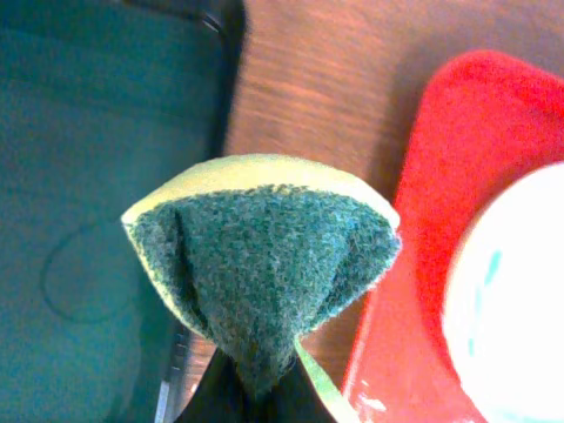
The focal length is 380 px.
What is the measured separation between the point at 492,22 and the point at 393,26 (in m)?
0.08

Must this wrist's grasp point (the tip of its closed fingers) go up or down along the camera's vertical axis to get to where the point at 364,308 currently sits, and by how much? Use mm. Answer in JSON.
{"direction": "down", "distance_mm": 26}

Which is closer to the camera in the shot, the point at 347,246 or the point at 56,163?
the point at 347,246

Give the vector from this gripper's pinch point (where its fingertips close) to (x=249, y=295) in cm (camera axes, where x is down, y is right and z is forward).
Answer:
(-1.8, 0.1, -2.3)

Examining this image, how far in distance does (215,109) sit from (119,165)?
0.204ft

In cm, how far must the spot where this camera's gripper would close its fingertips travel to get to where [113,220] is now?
14.3

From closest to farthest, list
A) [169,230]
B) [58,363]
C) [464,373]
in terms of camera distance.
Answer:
1. [169,230]
2. [58,363]
3. [464,373]

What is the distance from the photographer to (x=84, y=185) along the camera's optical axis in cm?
20.1

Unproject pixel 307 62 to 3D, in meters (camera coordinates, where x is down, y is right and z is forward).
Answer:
(-0.091, 0.015, 0.236)

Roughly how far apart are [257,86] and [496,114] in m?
0.17

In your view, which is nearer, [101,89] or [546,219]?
[101,89]

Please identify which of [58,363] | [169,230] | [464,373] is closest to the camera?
[169,230]

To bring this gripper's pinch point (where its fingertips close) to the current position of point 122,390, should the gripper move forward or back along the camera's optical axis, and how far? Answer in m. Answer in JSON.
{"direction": "forward", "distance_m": 0.111}

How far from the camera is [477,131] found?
10.35 inches

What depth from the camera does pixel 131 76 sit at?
207 mm

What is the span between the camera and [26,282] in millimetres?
194

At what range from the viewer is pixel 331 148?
23.9 centimetres

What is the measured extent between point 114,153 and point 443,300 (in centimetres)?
22.3

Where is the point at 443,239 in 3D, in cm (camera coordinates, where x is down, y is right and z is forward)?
(1.8, 10.5, 25.5)

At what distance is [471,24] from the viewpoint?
0.869 feet

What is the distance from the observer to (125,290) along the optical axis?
206 millimetres

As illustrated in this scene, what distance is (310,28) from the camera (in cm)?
23.6

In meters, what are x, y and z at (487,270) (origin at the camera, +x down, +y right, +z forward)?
(0.039, 0.134, 0.257)

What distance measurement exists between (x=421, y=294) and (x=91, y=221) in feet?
0.68

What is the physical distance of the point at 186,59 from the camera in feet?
0.70

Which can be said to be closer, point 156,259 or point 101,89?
point 156,259
